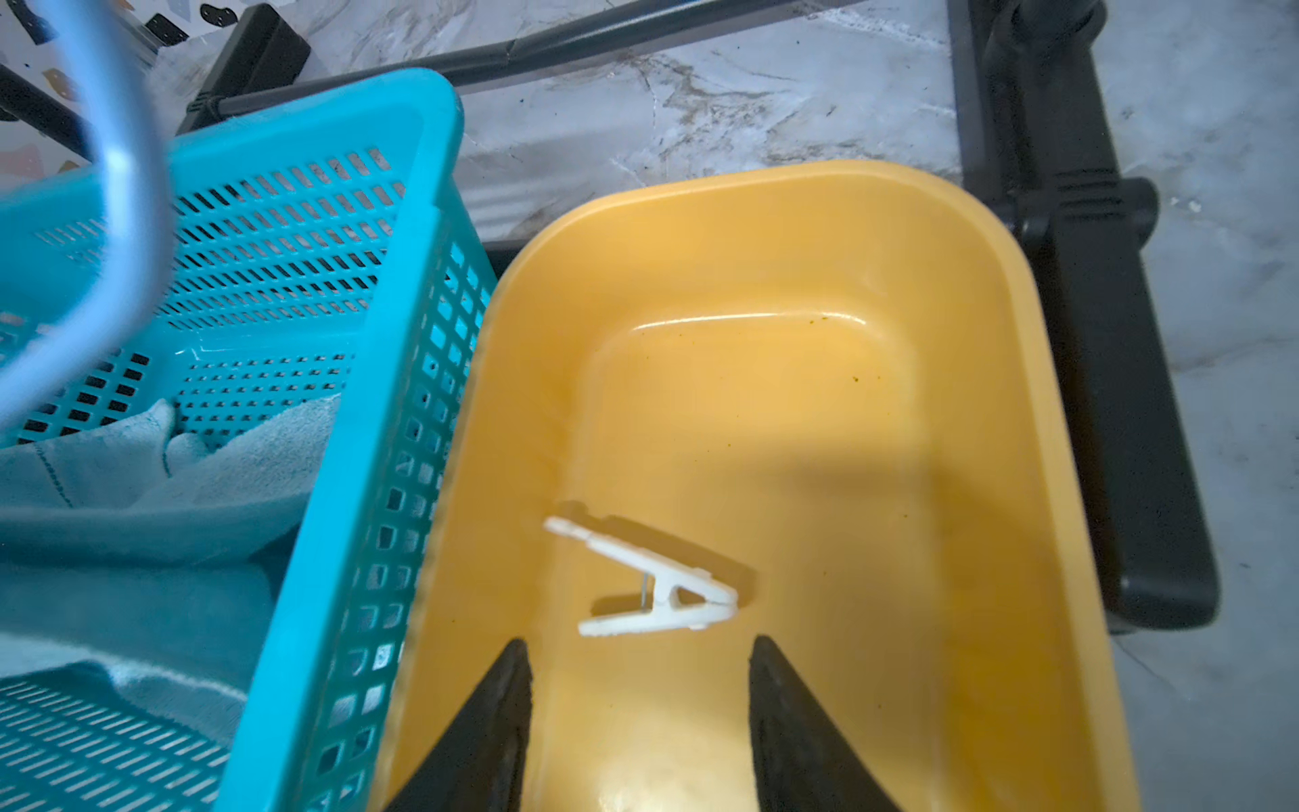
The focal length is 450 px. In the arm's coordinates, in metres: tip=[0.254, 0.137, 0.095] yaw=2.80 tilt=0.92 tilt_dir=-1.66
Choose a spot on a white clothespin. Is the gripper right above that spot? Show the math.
White clothespin: pixel (672, 601)
Spot straight below the gripper: (708, 645)
Offset right in the image: about -0.012 m
Offset up in the image: about 0.014 m
Image right, in the arm's axes = (cos(yaw), sin(yaw)) = (cos(2.80), sin(2.80)) = (-0.942, 0.335)
Image up, in the arm's axes = (-sin(yaw), cos(yaw)) = (-0.335, -0.942)
Move = offset right * image right + offset up * image up = -0.012 * (-0.942, 0.335) + 0.014 * (-0.335, -0.942) = (0.007, -0.017) m
Goal = tip + move = (0.254, 0.137) + (0.007, -0.017) = (0.261, 0.120) m
Distance to move = sqrt(0.007^2 + (-0.017)^2) = 0.018 m
Lined up (within 0.02 m)? 0.018 < 0.02, so yes
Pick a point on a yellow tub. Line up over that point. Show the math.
Yellow tub: pixel (772, 394)
Spot straight below the gripper: (708, 645)
Offset right in the image: about 0.031 m
Offset up in the image: about 0.085 m
Image right, in the arm's axes = (cos(yaw), sin(yaw)) = (cos(2.80), sin(2.80)) = (-0.942, 0.335)
Image up, in the arm's axes = (-sin(yaw), cos(yaw)) = (-0.335, -0.942)
Move = offset right * image right + offset up * image up = 0.031 * (-0.942, 0.335) + 0.085 * (-0.335, -0.942) = (-0.058, -0.070) m
Goal = tip + move = (0.254, 0.137) + (-0.058, -0.070) = (0.196, 0.067) m
Distance to move = sqrt((-0.058)^2 + (-0.070)^2) = 0.091 m
Lined up before the move (within 0.02 m)? 0.091 >= 0.02, so no
